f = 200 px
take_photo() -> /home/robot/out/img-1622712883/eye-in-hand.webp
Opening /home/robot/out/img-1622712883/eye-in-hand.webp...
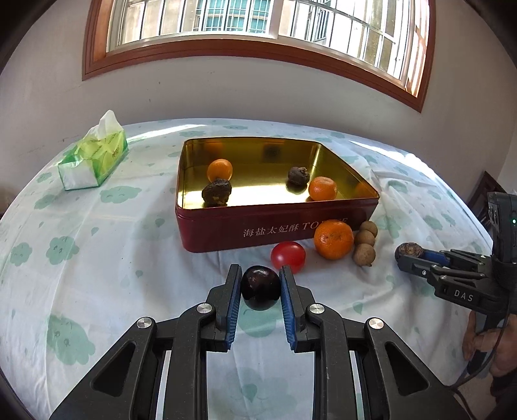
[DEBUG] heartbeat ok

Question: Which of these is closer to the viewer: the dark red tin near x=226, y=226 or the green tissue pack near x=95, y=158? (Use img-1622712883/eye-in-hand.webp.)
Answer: the dark red tin

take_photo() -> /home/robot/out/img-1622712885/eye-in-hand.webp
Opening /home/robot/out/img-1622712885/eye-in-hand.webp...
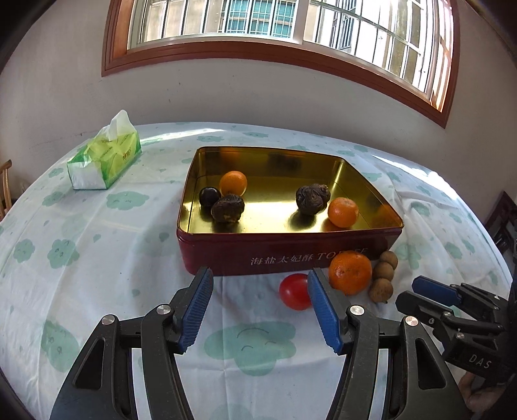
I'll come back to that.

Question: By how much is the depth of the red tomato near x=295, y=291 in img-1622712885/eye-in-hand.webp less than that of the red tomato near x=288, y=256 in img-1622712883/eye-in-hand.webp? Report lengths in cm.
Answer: 2.3 centimetres

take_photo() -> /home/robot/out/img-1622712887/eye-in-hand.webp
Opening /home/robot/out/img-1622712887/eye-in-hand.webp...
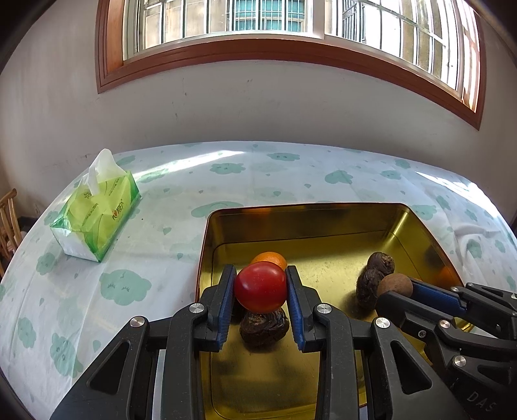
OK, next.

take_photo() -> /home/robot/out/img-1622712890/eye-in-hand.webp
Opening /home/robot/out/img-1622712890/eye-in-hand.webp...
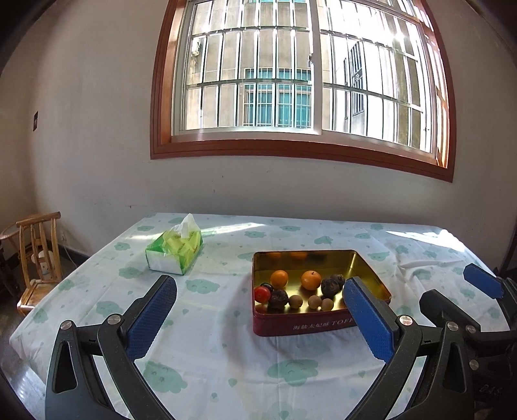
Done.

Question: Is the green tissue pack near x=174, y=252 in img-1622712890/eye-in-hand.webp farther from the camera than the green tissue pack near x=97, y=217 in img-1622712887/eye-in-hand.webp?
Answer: yes

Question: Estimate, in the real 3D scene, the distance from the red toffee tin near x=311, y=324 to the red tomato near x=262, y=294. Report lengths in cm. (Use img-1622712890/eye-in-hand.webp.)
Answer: 9.5 centimetres

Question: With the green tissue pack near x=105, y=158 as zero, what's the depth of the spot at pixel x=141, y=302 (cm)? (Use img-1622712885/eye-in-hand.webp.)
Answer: -9.0 centimetres

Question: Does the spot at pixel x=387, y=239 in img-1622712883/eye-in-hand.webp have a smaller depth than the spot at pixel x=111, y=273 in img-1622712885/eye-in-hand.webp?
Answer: no

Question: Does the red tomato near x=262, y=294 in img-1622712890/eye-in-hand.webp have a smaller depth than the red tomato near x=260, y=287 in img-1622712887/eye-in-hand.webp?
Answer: no

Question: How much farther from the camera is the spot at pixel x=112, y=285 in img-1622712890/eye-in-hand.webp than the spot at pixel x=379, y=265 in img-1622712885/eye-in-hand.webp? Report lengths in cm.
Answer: 14.7 centimetres

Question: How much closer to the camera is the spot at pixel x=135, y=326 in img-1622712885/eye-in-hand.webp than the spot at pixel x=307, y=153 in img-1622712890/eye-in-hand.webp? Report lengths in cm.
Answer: 66.9 centimetres

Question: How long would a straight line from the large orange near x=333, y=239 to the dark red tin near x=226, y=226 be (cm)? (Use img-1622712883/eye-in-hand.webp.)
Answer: 10.1 centimetres

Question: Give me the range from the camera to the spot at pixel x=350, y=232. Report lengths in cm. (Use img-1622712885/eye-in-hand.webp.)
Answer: 16.0 centimetres

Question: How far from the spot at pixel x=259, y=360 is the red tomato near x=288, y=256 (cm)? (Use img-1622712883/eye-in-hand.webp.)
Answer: 8.8 centimetres

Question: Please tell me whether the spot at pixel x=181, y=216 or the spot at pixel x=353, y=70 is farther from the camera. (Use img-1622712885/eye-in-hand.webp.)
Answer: the spot at pixel x=353, y=70

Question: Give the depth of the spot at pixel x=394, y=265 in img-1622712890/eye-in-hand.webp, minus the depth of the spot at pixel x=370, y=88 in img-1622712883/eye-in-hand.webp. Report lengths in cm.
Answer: -19.3 centimetres

